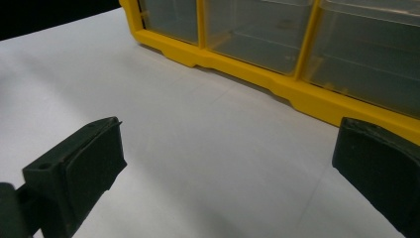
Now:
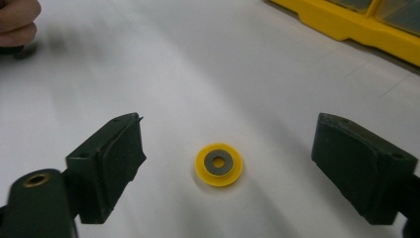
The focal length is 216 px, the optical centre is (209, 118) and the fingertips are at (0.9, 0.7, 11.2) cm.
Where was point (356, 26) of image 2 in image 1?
[194, 55]
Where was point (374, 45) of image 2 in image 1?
[211, 67]
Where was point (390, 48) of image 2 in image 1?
[219, 67]
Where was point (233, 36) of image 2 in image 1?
[108, 75]
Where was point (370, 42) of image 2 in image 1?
[208, 65]
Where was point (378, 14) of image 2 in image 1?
[207, 45]
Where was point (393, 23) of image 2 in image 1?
[217, 51]
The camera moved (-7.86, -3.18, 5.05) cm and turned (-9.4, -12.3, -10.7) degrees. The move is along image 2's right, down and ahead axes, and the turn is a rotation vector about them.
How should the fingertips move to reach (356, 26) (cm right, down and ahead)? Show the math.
Match in image 1: (194, 55)
Lens distortion: small
Without the rotation = (194, 55) rotated by (9.4, 12.3, 10.7) degrees = (258, 16)
Disparity in x = 258 - 356 = -98 px
Pixels from centre = 258 - 209 = 49 px
Depth = (focal length * move right - pixels from centre * move ahead) / disparity = (216 * (-7.86) - 49 * 5.05) / (-98) = (-1697.76 - 247.45) / (-98) = -1945.21 / (-98) = 19.8 cm
Right of the camera = (x - centre x) * depth / focal length = (356 - 209) * 19.8 / 216 = 13.5 cm
Down from the camera = (y - centre y) * depth / focal length = (26 - 118) * 19.8 / 216 = -8.4 cm
From the fingertips = (right, down, depth) - fingertips = (13.5, -8.4, 19.8) - (0.9, 0.7, 11.2) = (12.6, -9.1, 8.6) cm
Between the fingers? no
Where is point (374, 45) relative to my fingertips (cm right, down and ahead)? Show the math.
Match in image 1: (211, 67)
Lens distortion: small
Without the rotation = (211, 67) rotated by (9.4, 12.3, 10.7) degrees = (273, 31)
Disparity in x = 273 - 374 = -101 px
Pixels from centre = 273 - 209 = 64 px
Depth = (focal length * move right - pixels from centre * move ahead) / disparity = (216 * (-7.86) - 64 * 5.05) / (-101) = (-1697.76 - 323.2) / (-101) = -2020.96 / (-101) = 20.0 cm
Right of the camera: about 15.5 cm
Down from the camera: about -6.9 cm
From the fingertips = (right, down, depth) - fingertips = (15.5, -6.9, 20.0) - (0.9, 0.7, 11.2) = (14.6, -7.6, 8.8) cm
Between the fingers? no
